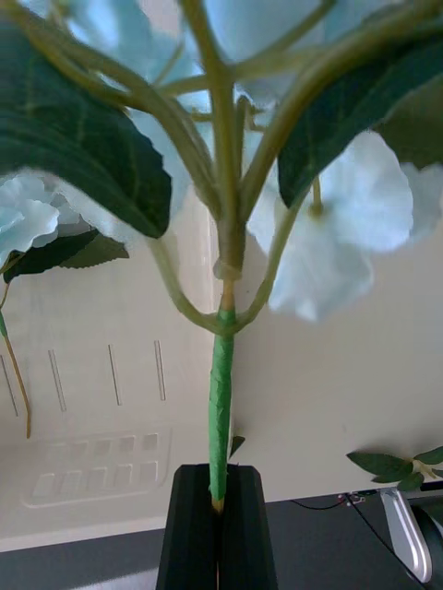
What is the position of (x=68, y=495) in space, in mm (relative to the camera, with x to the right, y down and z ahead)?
(-140, 187, 333)

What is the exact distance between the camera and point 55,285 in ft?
1.139

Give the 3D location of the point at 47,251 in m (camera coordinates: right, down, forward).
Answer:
(-0.143, -0.037, 0.300)

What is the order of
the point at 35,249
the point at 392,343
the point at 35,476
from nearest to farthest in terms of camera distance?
1. the point at 35,249
2. the point at 35,476
3. the point at 392,343

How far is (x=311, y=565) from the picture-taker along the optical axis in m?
0.982

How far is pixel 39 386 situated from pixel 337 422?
353mm

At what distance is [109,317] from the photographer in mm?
365

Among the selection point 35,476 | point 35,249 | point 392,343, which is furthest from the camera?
point 392,343

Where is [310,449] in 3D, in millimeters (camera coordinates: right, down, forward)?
(117, 199, 464)

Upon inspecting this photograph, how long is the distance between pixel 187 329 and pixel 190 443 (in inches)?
4.83

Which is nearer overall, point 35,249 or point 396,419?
point 35,249

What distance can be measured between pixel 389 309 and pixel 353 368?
0.268 feet

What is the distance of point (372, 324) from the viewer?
416 millimetres

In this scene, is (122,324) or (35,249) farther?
(122,324)

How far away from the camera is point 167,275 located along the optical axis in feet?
1.167

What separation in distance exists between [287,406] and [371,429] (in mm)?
126

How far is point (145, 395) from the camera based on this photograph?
397 millimetres

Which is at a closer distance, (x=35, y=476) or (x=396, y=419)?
(x=35, y=476)

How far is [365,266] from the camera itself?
1.241 ft

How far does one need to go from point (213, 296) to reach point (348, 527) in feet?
3.038

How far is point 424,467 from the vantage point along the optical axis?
494 mm

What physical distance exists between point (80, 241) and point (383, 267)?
1.022 ft

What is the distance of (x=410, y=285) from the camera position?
40.7 centimetres
